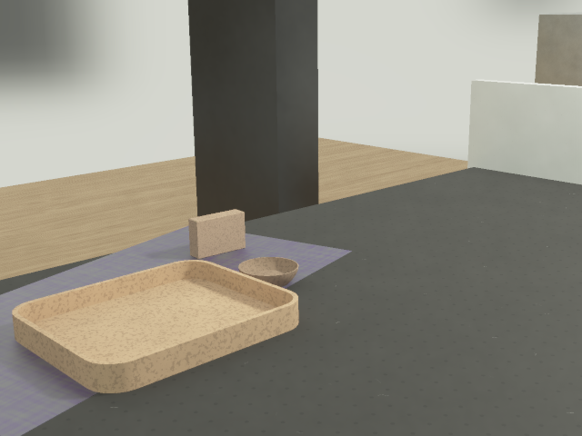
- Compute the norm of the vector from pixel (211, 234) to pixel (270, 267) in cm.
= 9.1
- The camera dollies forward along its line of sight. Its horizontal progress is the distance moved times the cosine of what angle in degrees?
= 15
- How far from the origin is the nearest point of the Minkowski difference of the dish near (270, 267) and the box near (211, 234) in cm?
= 7.7
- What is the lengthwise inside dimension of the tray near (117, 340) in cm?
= 19.2
